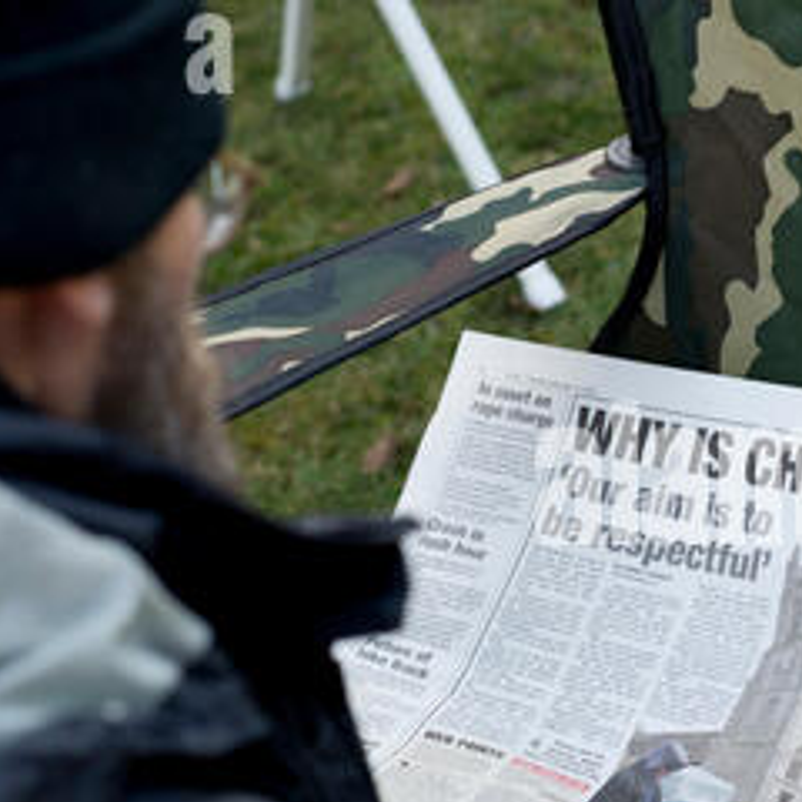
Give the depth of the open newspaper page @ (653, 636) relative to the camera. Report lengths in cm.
around 139.5 centimeters

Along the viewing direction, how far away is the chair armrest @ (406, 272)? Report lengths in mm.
around 1381 millimeters

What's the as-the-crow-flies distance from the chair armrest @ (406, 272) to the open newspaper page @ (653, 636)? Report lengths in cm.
around 24.7 centimeters

